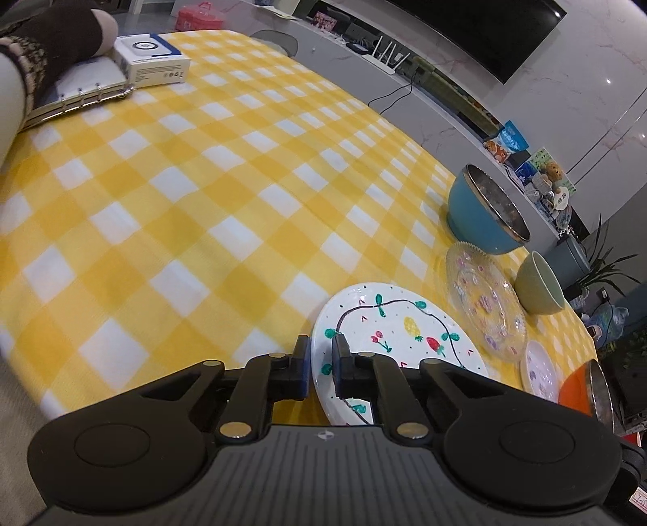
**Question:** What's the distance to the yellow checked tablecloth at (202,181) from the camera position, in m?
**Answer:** About 0.201 m from the camera.

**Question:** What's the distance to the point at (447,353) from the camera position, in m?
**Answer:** About 0.194 m from the camera.

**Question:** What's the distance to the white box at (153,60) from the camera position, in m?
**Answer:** About 0.209 m from the camera.

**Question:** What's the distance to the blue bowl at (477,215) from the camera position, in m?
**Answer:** About 0.304 m from the camera.

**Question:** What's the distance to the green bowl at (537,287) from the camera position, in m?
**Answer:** About 0.322 m from the camera.

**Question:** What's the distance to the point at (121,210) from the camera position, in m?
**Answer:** About 0.154 m from the camera.

